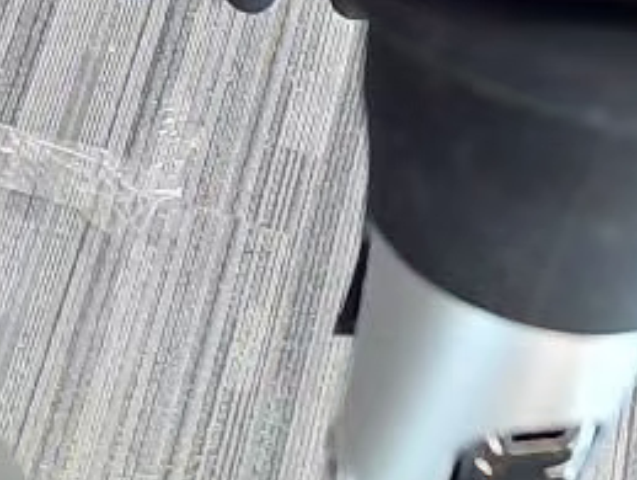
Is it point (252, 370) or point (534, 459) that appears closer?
point (534, 459)

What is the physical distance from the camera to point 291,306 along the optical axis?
0.63 meters

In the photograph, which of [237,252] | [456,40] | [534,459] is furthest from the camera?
[237,252]

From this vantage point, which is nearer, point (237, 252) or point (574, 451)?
point (574, 451)

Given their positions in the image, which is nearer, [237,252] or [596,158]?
[596,158]

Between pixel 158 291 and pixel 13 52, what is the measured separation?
0.20 m

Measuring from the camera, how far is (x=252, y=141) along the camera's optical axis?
23.98 inches

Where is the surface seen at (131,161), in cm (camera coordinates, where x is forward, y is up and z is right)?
(56.5, 6.1, -14.1)

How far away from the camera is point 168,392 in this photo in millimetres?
585

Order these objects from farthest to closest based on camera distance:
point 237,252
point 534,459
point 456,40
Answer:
point 237,252, point 534,459, point 456,40

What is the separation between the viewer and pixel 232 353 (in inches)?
23.90

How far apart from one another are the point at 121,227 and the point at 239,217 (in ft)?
0.31

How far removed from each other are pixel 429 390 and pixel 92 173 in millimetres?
519

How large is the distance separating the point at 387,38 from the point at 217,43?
565mm

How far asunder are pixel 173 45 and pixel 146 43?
0.071ft

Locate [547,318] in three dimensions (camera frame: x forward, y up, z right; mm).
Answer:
(61, -6, 19)

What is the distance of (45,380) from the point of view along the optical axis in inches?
21.48

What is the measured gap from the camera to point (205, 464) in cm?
60.0

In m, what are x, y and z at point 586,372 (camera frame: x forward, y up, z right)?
(0.066, -0.011, 0.023)

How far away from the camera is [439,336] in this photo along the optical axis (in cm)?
6.5

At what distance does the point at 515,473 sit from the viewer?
0.07 metres

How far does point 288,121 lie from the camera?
2.043 ft
